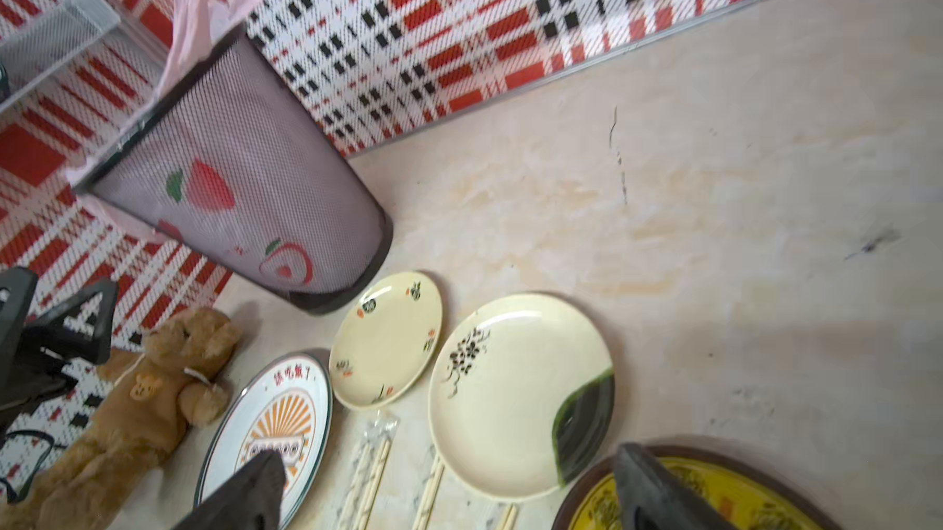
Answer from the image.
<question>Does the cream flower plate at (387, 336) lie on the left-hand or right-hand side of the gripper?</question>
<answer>left</answer>
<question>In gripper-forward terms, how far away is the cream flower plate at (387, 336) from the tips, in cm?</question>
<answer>27.3 cm</answer>
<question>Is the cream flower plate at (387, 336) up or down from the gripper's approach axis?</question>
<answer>down</answer>
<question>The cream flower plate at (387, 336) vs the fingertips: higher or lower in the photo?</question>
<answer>higher</answer>
